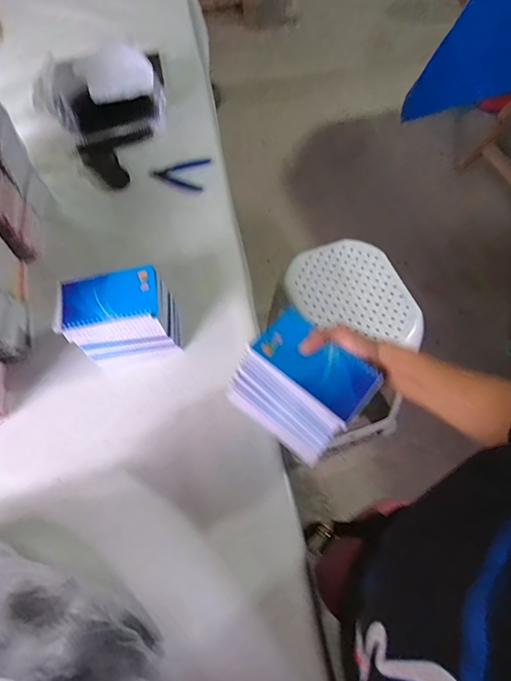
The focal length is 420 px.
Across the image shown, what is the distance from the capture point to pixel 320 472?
1.319m

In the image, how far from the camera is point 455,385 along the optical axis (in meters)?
0.442

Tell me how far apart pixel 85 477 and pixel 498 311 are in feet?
5.089

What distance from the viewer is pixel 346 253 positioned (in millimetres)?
973

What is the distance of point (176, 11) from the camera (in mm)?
1042

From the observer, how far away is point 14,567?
0.436 m

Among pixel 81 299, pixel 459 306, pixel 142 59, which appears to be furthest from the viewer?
pixel 459 306

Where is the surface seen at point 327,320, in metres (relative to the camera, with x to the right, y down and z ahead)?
(0.154, -0.043, 0.893)

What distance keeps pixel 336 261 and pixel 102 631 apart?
2.634ft

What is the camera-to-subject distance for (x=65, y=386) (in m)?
0.614

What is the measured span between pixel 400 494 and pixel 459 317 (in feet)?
2.499

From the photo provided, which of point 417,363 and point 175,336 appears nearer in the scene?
point 417,363

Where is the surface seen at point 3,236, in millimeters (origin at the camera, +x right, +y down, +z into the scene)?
(-392, -161, 647)

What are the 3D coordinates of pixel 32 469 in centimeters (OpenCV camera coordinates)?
(-30.1, 17.4, 56.3)

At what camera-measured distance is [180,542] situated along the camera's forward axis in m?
0.503

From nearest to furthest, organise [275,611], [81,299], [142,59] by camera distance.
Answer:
1. [275,611]
2. [81,299]
3. [142,59]

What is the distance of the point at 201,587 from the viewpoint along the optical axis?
475 millimetres

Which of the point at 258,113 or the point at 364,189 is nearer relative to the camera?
the point at 364,189

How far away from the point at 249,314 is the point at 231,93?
6.038ft

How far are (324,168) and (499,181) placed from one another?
2.233 feet

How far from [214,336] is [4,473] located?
339 mm

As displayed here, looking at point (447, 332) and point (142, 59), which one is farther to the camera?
point (447, 332)

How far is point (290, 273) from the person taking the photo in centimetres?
95.8
